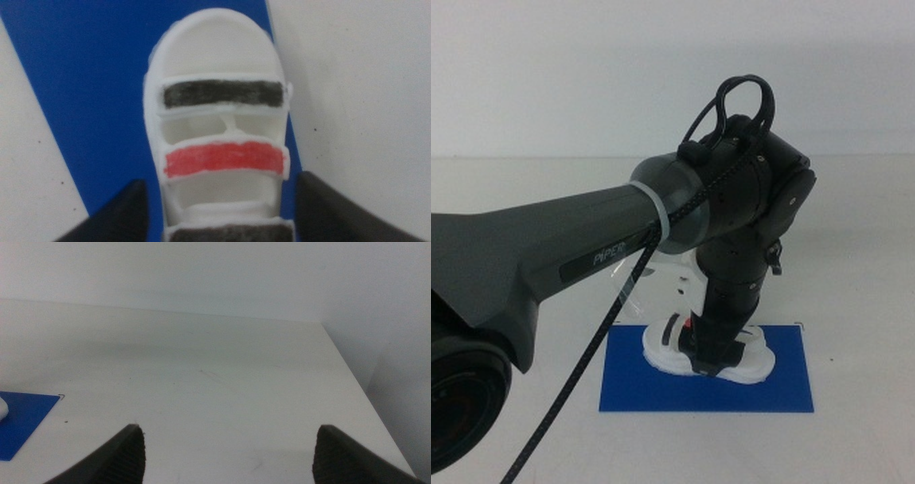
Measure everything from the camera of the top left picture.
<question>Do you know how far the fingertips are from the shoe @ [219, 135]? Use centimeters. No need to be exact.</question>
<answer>3</answer>
